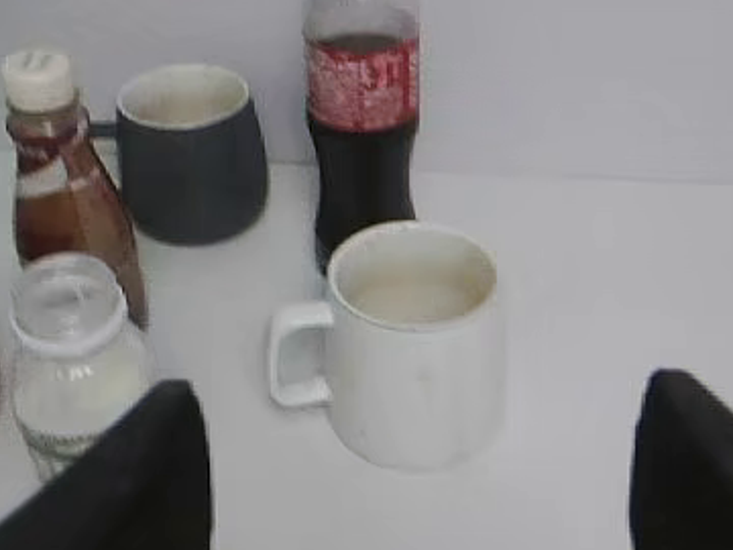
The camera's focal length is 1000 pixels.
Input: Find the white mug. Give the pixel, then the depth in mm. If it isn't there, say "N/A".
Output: (414, 341), 429 mm
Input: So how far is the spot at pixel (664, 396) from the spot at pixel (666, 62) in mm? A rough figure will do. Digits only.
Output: 552
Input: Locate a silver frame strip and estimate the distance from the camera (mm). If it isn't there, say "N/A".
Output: N/A
